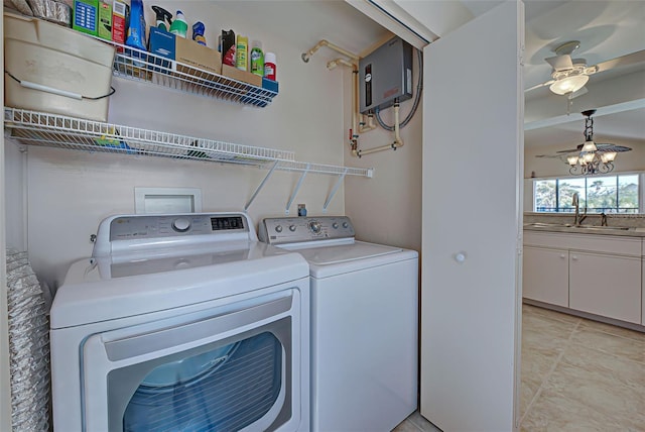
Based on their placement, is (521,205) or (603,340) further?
(603,340)

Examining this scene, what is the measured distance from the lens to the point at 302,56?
1983mm

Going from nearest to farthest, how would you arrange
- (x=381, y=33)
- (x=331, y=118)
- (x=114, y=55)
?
(x=114, y=55) → (x=381, y=33) → (x=331, y=118)

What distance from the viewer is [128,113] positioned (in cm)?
136

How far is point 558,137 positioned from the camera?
461cm

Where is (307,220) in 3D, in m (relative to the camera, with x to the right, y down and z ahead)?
(-0.10, 0.03, 1.79)

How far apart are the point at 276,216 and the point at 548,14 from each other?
219 cm

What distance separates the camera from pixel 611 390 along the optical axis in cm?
175

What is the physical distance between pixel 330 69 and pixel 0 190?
6.83ft

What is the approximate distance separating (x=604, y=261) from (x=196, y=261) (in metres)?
3.88

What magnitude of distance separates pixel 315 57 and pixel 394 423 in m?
2.51

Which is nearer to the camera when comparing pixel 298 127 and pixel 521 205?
pixel 521 205

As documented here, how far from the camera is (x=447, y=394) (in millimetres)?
1393

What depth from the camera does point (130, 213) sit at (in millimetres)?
1362

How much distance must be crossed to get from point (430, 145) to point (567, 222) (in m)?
4.10

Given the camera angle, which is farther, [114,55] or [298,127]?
[298,127]

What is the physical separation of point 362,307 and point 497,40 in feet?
4.41

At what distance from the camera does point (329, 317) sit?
1.14 m

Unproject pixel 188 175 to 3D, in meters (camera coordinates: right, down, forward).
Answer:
(-0.78, -0.24, 1.54)

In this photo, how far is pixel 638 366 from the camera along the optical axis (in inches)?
79.0

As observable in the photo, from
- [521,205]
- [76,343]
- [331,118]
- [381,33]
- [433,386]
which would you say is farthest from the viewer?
[331,118]

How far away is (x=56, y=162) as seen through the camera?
3.94 ft

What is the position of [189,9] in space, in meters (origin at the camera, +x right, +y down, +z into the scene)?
(-0.76, -1.18, 1.50)
